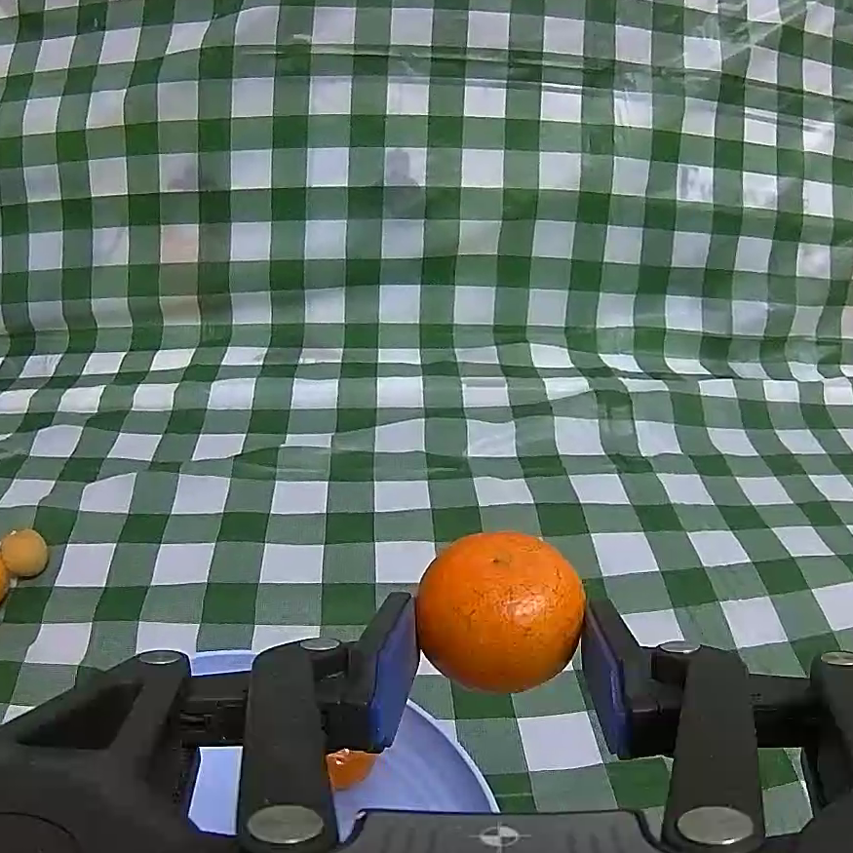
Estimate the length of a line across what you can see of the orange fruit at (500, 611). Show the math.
Real size ≈ 3.2 cm
Edges: (500, 532), (500, 691)
Size in pixels = 691 - 532 = 159 px
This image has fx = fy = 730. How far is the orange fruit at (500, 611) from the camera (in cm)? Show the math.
Distance from the camera = focal length · real size / size in pixels = 730 · 3.2 / 159 = 14.7 cm
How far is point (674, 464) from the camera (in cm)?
49.2
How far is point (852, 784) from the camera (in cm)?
6.3
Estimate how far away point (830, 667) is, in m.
0.088
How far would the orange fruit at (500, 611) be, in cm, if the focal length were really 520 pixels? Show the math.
Distance from the camera = focal length · real size / size in pixels = 520 · 3.2 / 159 = 10.5 cm
